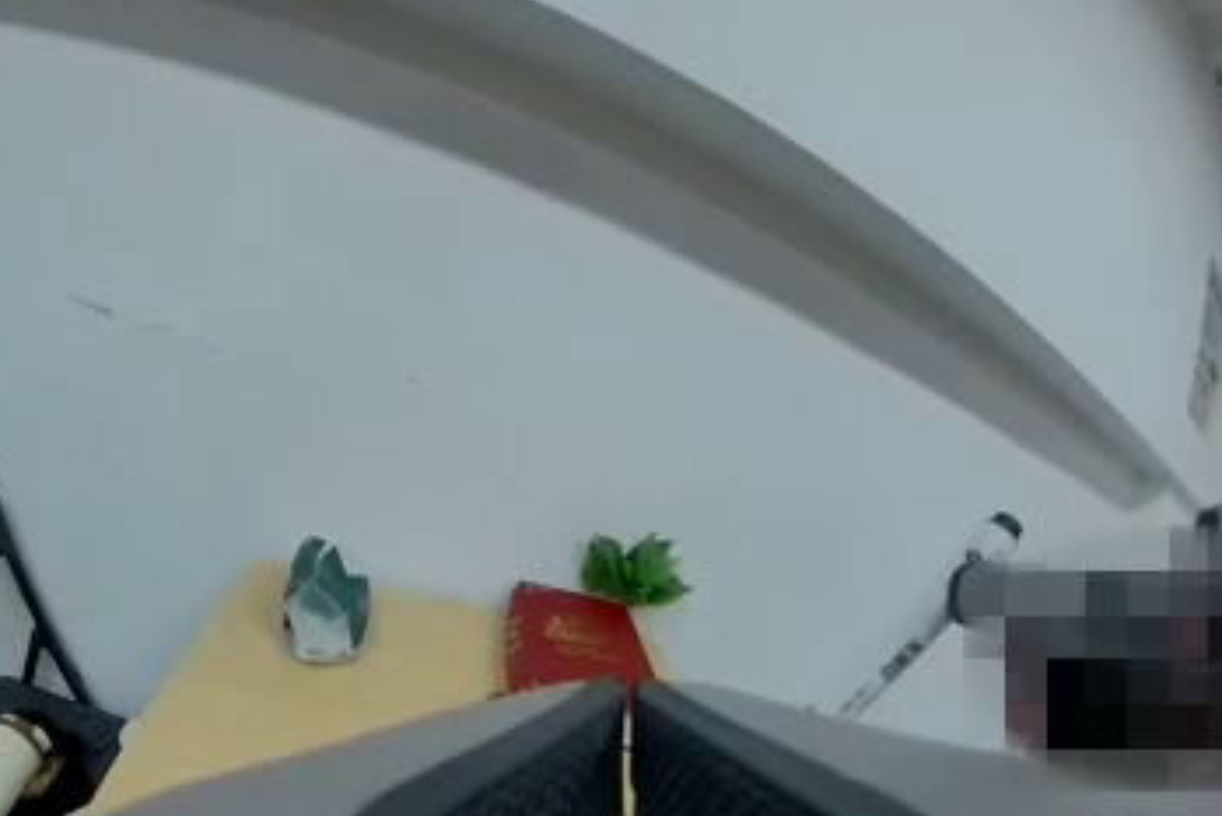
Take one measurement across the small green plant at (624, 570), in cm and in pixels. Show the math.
True span ~ 15.3 cm
Edge pixels: (582, 570), (677, 570)
Apparent span = 677 - 582 = 95 px
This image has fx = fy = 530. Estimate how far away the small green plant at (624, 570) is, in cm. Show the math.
Depth = focal length * true span / apparent span = 530 * 15.3 / 95 = 85.4 cm
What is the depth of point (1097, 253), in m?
0.93
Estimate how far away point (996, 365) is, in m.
1.06
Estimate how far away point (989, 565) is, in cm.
16.6
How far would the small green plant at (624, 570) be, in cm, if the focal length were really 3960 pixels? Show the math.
Depth = focal length * true span / apparent span = 3960 * 15.3 / 95 = 637.8 cm
